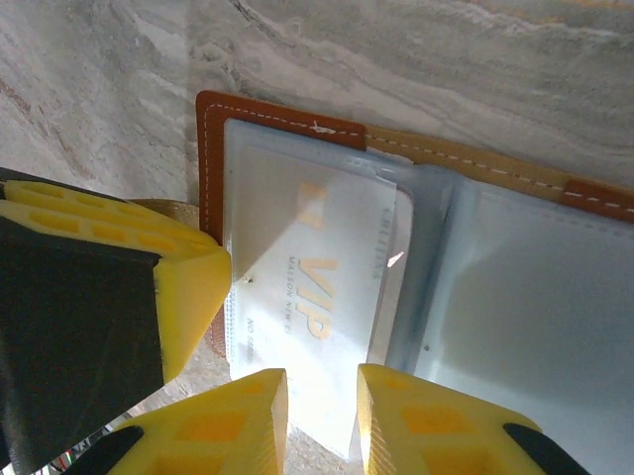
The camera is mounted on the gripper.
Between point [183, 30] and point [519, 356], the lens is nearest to point [519, 356].
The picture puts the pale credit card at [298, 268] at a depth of 10.9 cm.
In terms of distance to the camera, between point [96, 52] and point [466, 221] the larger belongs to point [96, 52].
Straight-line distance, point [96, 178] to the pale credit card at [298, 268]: 12.4 cm.
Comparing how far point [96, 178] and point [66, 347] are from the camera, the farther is point [96, 178].
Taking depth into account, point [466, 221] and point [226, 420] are 6.2 cm apart.
